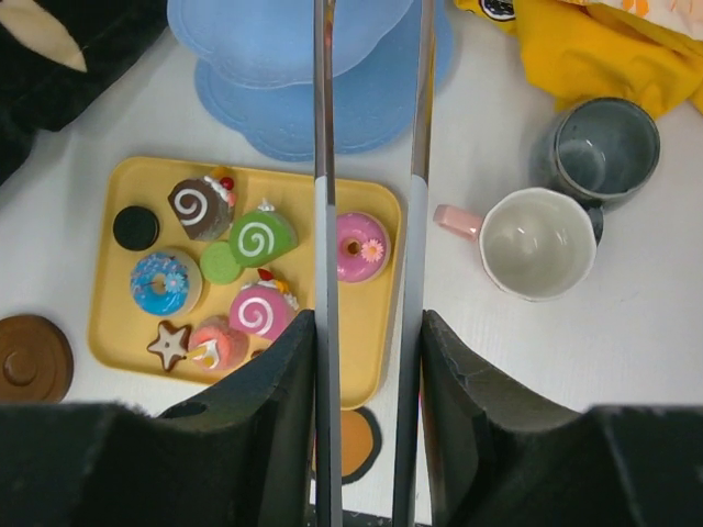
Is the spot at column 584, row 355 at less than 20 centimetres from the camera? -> Nope.
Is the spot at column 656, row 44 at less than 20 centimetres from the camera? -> Nope.
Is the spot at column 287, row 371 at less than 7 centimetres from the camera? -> Nope.
